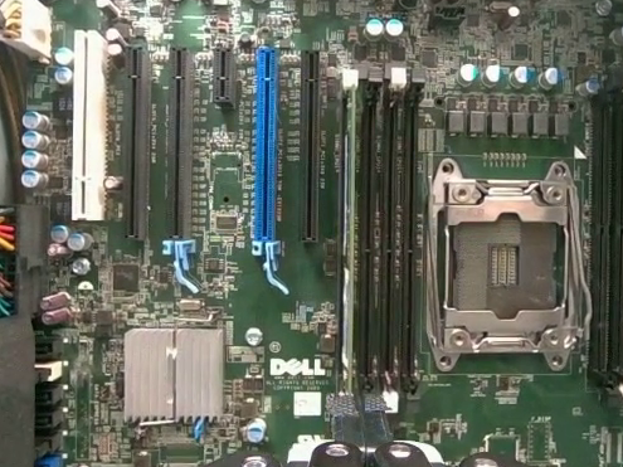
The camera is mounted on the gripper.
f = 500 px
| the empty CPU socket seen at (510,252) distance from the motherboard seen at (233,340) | 14 cm |
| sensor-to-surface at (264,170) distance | 24 cm |
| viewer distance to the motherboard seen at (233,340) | 24 cm |
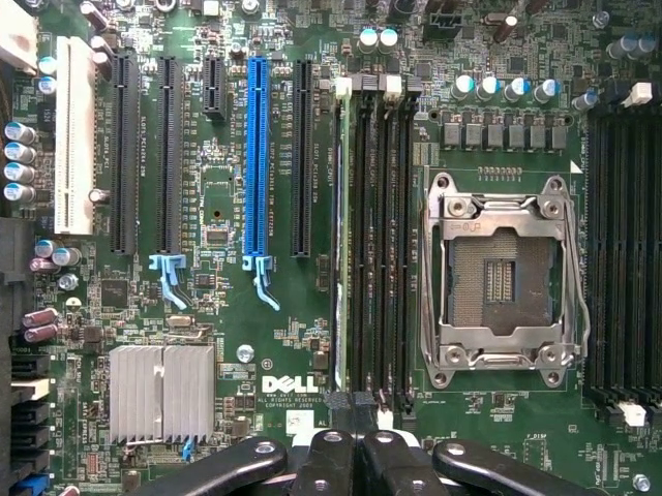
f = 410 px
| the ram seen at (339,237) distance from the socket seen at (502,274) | 8 cm |
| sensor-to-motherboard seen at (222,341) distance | 19 cm |
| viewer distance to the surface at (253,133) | 19 cm |
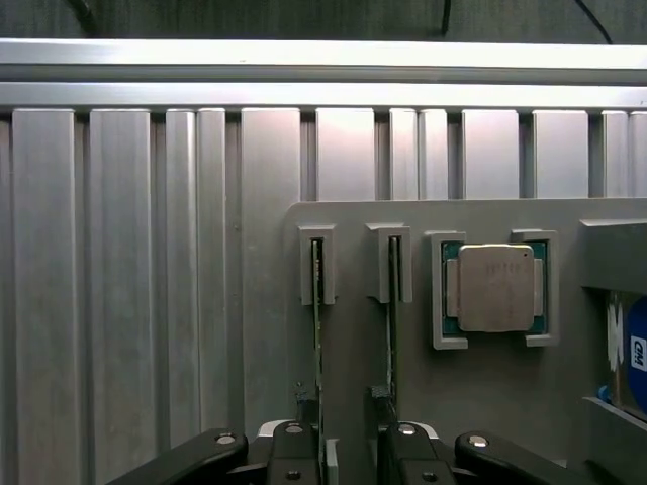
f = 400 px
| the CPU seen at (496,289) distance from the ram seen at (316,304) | 9 cm |
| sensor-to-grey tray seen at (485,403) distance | 21 cm |
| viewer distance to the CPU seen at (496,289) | 19 cm |
